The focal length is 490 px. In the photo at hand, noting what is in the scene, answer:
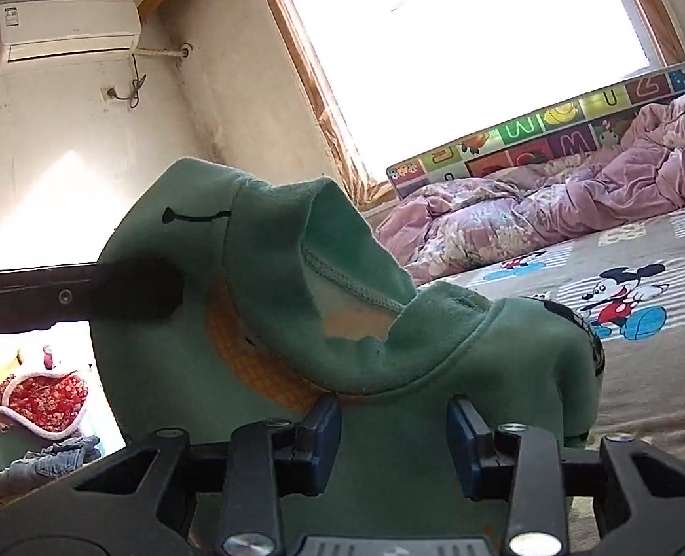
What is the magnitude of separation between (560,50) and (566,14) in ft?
0.509

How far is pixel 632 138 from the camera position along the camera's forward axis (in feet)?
4.546

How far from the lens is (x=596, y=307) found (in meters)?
0.813

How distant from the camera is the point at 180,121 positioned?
2.465 meters

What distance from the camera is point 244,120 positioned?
2.381m

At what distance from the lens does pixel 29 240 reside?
170.5 centimetres

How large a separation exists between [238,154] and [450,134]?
113.8 cm

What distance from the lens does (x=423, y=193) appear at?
186.4 cm

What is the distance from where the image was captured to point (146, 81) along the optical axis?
233.8 cm

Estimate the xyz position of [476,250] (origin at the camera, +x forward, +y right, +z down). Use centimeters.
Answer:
(152.0, 42.6, -8.8)

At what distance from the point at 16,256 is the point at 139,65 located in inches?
49.88

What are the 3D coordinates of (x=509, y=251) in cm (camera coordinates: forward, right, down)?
(145.3, 51.4, -8.4)

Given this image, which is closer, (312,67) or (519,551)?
(519,551)

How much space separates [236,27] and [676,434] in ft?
8.172

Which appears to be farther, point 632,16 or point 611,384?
point 632,16

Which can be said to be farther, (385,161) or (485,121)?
(385,161)

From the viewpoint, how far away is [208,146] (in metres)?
2.554

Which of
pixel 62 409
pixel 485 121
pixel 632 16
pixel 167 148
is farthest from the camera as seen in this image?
pixel 167 148

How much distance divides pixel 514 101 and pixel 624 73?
455 millimetres

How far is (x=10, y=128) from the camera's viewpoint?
5.643ft

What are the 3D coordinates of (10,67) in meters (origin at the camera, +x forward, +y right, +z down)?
(1.712, -1.555, -0.966)

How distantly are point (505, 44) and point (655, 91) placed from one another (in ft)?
2.013

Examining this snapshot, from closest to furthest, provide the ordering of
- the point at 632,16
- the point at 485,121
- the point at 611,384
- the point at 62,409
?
the point at 611,384 < the point at 62,409 < the point at 632,16 < the point at 485,121
